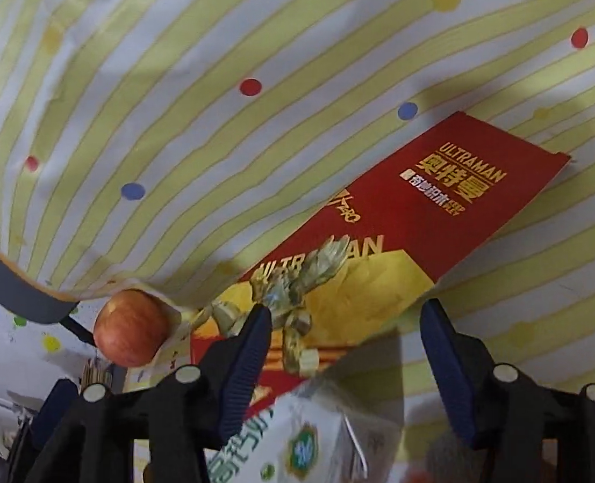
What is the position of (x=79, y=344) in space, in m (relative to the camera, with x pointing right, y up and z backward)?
(-0.543, -0.251, -0.658)

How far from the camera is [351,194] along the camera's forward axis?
16.6cm

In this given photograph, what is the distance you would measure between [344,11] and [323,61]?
24 millimetres

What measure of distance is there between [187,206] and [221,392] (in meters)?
0.135

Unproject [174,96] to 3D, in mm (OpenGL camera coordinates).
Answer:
(-56, 63, -131)

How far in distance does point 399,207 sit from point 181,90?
11.2 cm

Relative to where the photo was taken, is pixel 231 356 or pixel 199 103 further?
pixel 199 103

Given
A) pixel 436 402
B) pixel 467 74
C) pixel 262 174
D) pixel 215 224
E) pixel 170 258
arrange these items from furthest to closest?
pixel 170 258
pixel 215 224
pixel 262 174
pixel 467 74
pixel 436 402

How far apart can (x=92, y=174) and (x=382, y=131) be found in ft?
0.531

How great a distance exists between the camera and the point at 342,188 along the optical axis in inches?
7.61

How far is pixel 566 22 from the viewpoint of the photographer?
97mm

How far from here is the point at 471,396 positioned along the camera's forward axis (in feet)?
0.216

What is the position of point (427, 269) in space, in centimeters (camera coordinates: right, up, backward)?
(4.8, -1.1, -11.7)

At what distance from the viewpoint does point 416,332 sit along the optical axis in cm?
13.4

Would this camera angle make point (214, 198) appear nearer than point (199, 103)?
No

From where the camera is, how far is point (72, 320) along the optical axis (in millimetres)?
398

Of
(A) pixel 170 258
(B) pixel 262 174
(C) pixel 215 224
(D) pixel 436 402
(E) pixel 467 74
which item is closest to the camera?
(D) pixel 436 402

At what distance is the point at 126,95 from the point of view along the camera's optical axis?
0.126m

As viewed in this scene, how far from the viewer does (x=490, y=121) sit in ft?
0.498

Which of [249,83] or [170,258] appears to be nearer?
[249,83]

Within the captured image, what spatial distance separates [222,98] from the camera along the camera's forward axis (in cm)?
13.5

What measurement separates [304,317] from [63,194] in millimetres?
161

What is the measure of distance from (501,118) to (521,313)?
0.109 meters
